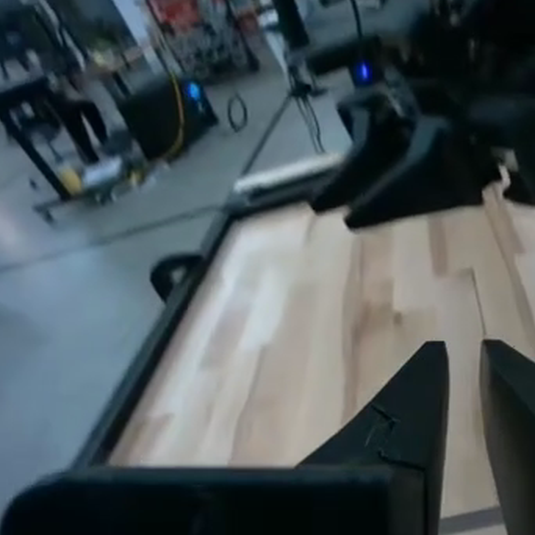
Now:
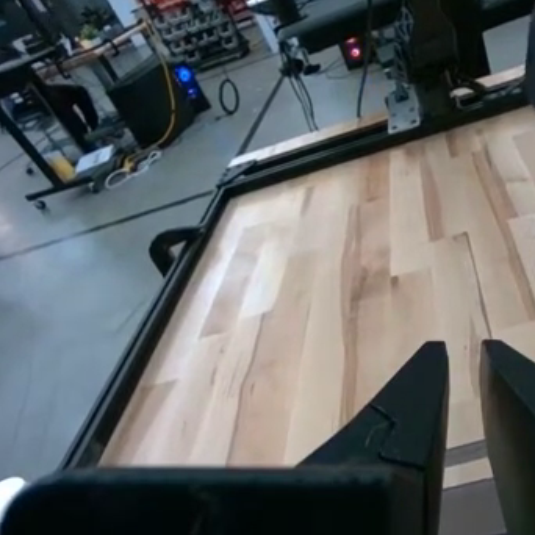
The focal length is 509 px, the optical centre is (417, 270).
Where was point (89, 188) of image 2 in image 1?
[96, 200]
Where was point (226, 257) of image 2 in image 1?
[227, 284]
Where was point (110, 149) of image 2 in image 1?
[117, 161]
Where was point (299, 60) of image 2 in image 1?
[306, 83]
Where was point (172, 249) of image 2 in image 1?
[173, 274]
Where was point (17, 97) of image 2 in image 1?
[28, 109]
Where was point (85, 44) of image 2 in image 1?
[98, 60]
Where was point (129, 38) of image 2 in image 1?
[142, 55]
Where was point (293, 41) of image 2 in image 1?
[301, 64]
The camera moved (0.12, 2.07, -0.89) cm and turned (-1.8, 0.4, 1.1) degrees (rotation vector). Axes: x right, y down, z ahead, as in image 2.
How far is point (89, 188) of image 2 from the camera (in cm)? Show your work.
Same point in image 1: (96, 200)
Lens distortion: small
With the camera's turn undone = (96, 200) rotated by (1.8, -0.4, -1.1) degrees = (88, 190)
Parallax in y = 190 - 188 = 2 px, too small to triangulate
Depth by eye ≈ 419.4 cm
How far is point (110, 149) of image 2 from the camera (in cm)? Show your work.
Same point in image 1: (117, 161)
Lens distortion: small
With the camera's turn undone = (117, 161) rotated by (1.8, -0.4, -1.1) degrees = (108, 150)
Parallax in x = 108 - 110 = -2 px, too small to triangulate
Depth by eye ≈ 426.1 cm
